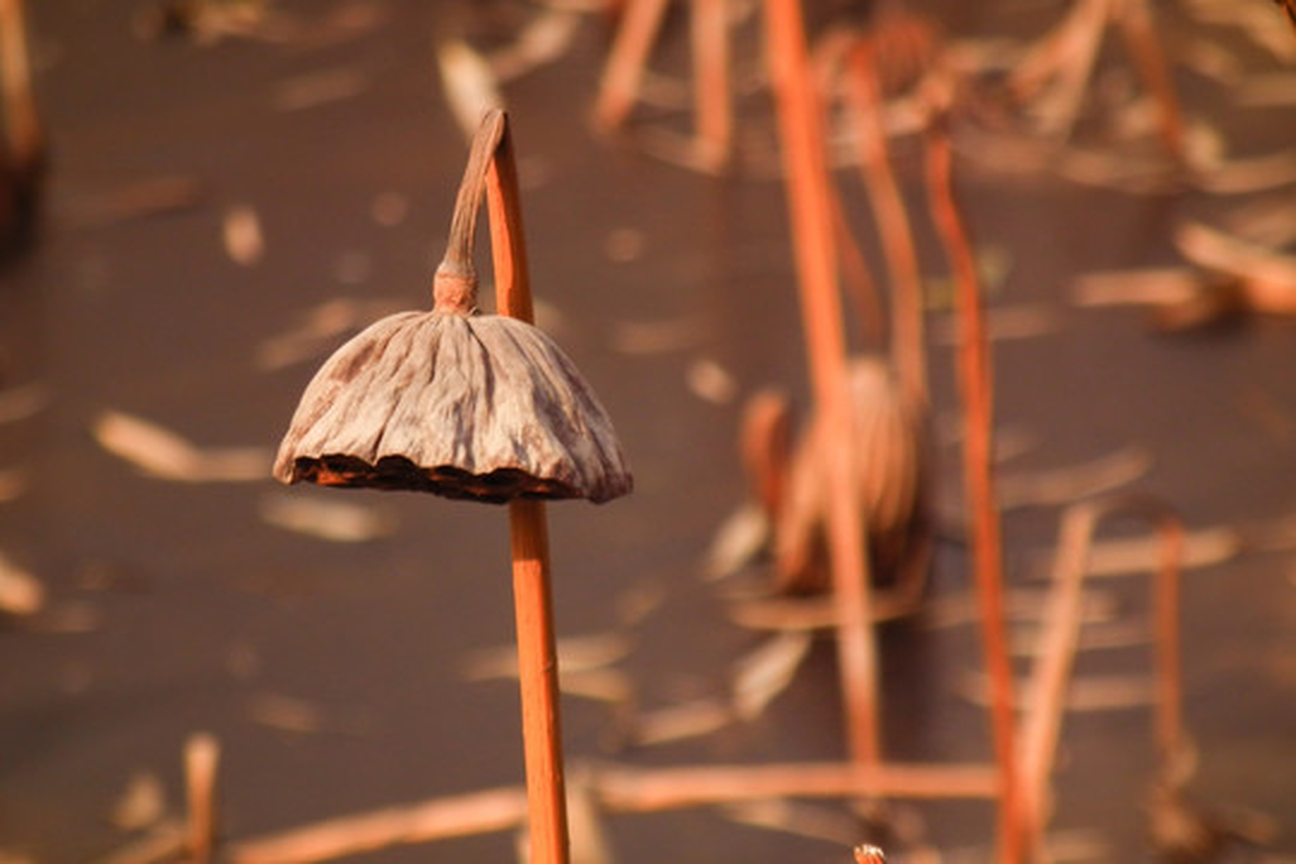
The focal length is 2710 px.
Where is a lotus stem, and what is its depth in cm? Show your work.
Pixel: (891, 224)
Opposite edges: (858, 46), (920, 402)
Span in the image = sqrt((920 - 858)**2 + (402 - 46)**2) = 361 px
Physical span ~ 15.6 cm
Distance = focal length * physical span / span in the image = 2710 * 15.6 / 361 = 117.1 cm
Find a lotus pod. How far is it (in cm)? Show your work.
Pixel: (457, 397)
Opposite edges: (308, 387), (601, 406)
Span in the image = sqrt((601 - 308)**2 + (406 - 387)**2) = 294 px
Physical span ~ 6.4 cm
Distance = focal length * physical span / span in the image = 2710 * 6.4 / 294 = 59.0 cm
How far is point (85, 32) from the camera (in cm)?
159.6
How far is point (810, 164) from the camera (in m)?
0.874
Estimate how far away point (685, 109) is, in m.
1.600
